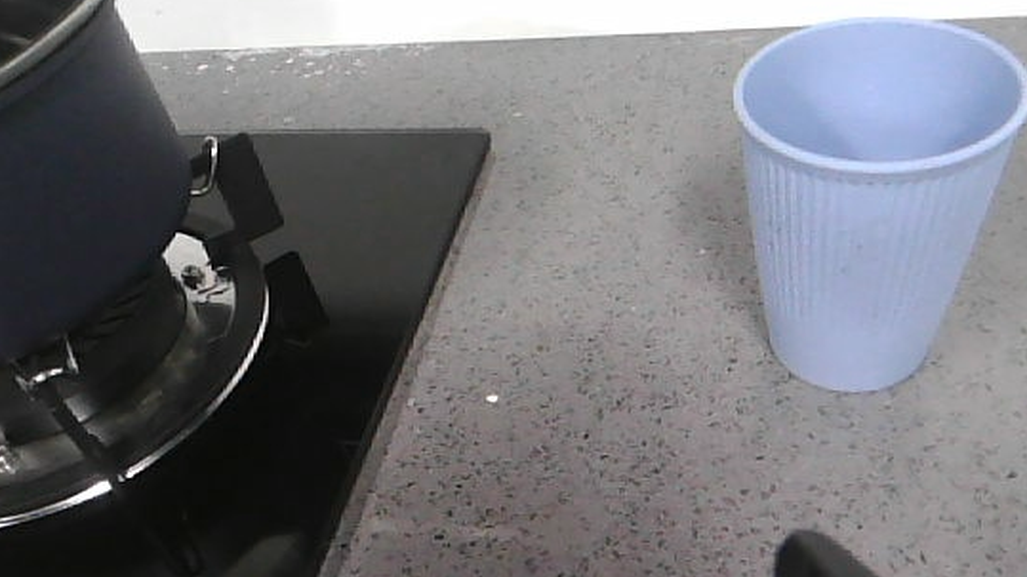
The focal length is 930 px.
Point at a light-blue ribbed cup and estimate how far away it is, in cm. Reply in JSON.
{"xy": [879, 120], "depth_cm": 29.5}
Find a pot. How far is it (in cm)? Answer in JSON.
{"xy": [61, 172], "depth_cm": 28.6}
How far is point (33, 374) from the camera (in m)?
0.31
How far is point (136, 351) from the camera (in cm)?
35.9
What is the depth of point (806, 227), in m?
0.27
